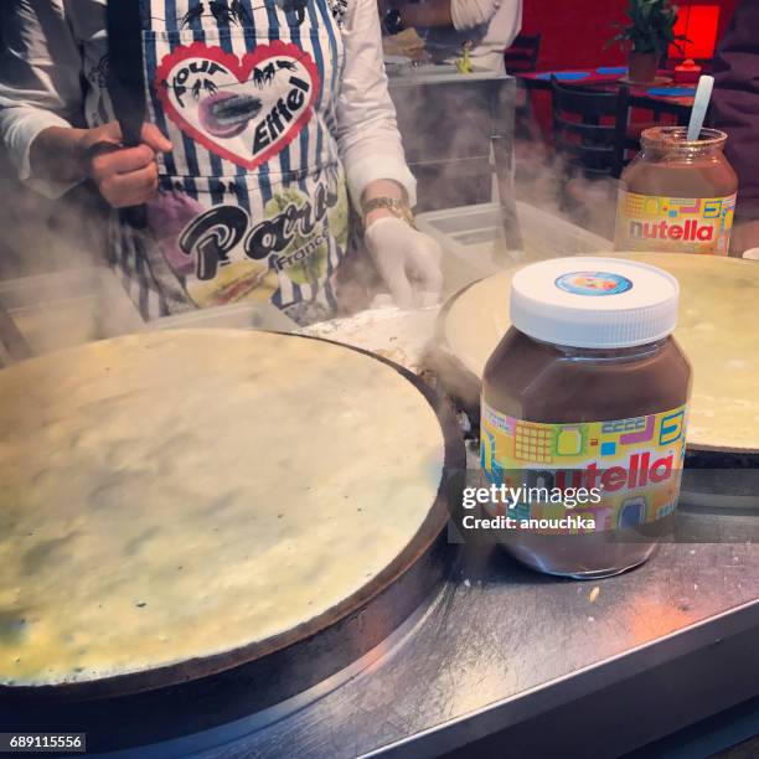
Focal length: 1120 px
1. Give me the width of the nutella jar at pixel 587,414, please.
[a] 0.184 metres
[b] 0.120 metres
b
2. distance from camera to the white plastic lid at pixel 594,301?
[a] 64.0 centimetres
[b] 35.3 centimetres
a
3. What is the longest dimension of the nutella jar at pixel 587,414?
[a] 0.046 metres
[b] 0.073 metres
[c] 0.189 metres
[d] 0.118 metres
c
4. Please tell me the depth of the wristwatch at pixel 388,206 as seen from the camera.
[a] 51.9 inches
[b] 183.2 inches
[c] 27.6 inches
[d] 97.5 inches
a
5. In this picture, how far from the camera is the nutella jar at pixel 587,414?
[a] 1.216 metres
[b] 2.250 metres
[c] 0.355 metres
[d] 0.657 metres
d
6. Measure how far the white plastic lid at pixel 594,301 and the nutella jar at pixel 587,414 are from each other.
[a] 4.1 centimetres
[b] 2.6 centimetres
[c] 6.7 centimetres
c
